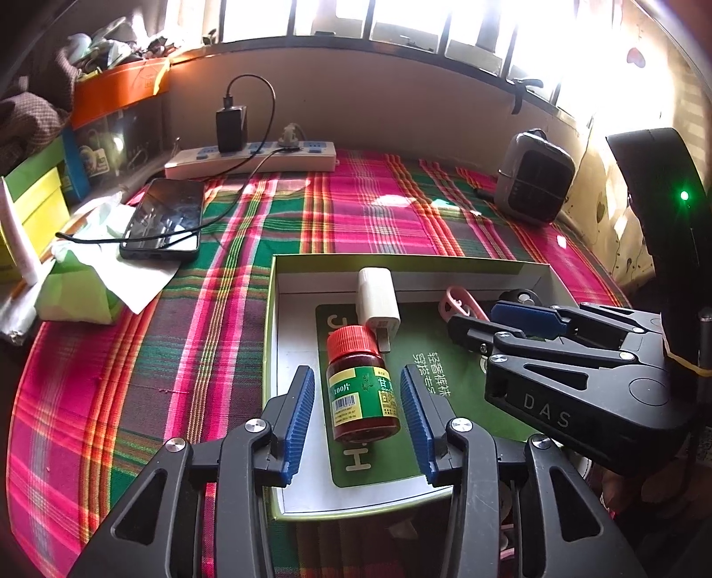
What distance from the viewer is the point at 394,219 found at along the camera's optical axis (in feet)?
0.919

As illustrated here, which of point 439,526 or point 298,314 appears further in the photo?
point 298,314

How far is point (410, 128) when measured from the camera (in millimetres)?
435

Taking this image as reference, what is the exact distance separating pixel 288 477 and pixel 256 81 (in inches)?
22.07

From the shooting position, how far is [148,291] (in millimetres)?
156

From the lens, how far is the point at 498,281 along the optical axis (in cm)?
21.5

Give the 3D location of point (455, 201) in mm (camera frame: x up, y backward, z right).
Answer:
(141, -347, 139)

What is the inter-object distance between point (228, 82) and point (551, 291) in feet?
1.954

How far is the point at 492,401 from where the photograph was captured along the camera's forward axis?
0.091 metres

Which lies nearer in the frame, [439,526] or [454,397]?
[439,526]

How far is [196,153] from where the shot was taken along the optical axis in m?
0.320

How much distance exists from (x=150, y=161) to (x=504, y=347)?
0.613 meters

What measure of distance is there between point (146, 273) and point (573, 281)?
456 mm

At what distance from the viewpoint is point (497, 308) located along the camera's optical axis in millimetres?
169

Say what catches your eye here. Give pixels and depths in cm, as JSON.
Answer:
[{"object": "box", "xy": [400, 262], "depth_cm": 18.7}]

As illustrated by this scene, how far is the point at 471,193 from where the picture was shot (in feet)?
1.271

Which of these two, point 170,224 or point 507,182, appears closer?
point 170,224

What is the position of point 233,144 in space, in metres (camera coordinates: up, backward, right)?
(0.225, -0.316, -0.173)
